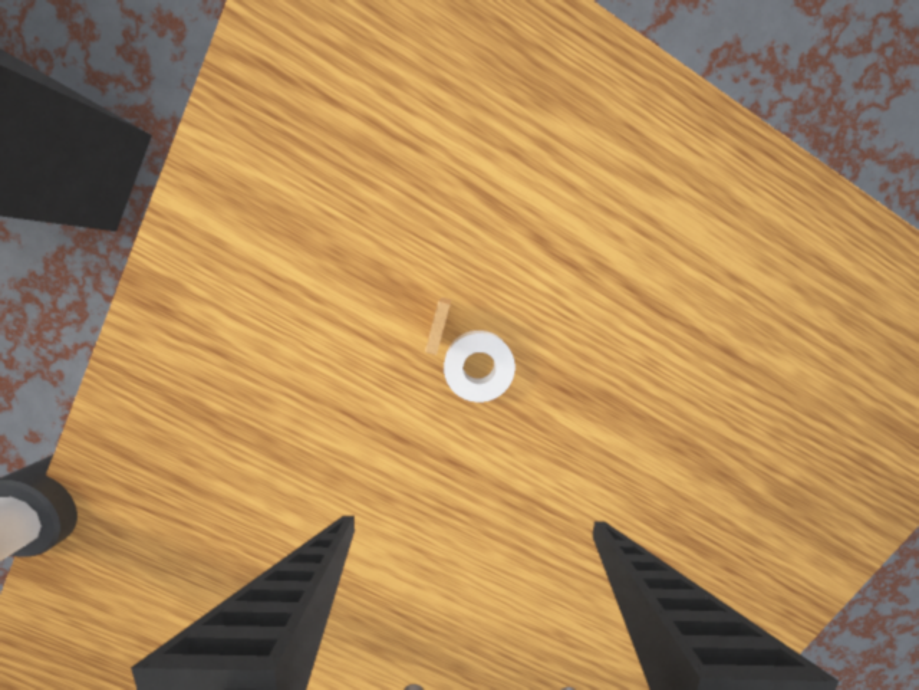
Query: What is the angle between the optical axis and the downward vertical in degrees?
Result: 11
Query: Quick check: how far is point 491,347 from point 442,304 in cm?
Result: 7.7
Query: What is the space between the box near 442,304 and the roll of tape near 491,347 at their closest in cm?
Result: 1.1
